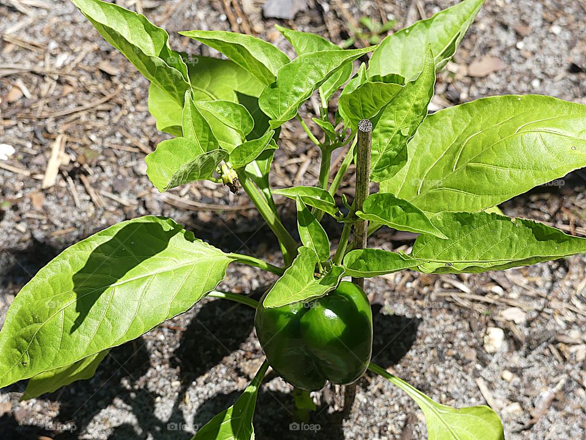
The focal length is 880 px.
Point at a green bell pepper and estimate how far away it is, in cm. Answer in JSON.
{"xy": [318, 338], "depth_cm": 50.0}
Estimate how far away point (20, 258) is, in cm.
69.4
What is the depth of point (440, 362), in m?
0.65
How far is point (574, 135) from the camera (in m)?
0.50
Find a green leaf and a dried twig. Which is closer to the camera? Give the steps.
Green leaf: at (401, 122), depth ≈ 46.2 cm
Dried twig: at (54, 162), depth ≈ 73.6 cm
Depths: 46.2 < 73.6
Closer to the camera: green leaf
